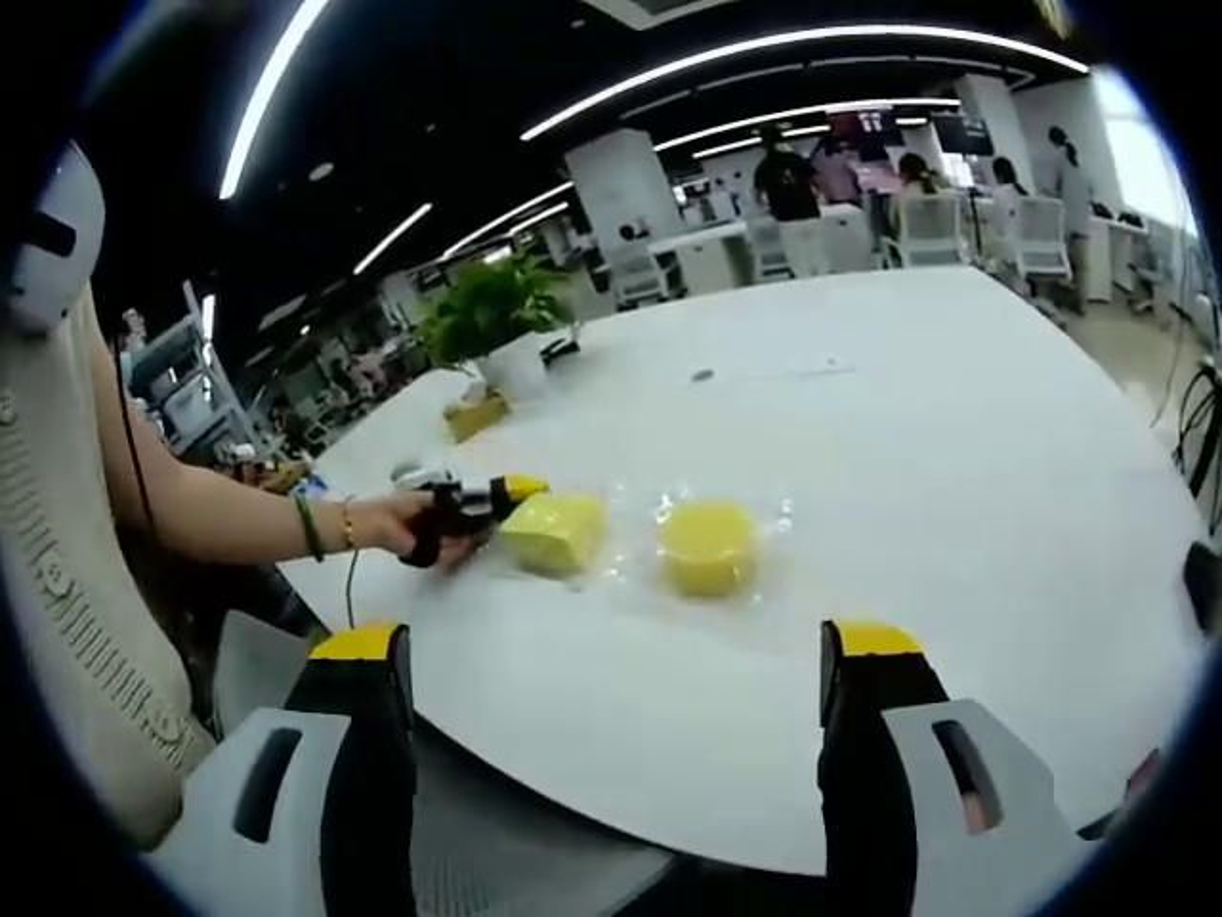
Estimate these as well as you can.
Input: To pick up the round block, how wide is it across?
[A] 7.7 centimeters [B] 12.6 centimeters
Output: [A]
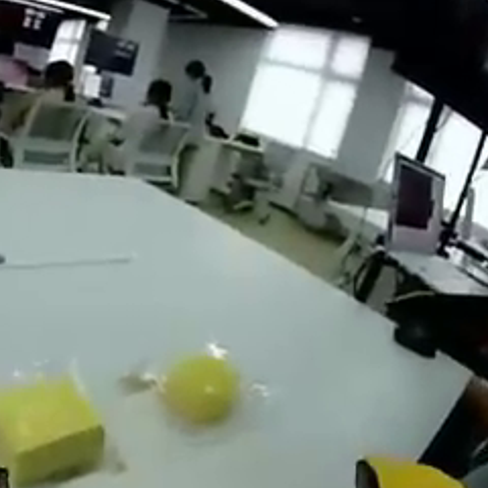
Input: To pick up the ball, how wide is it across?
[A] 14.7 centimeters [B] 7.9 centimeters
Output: [B]
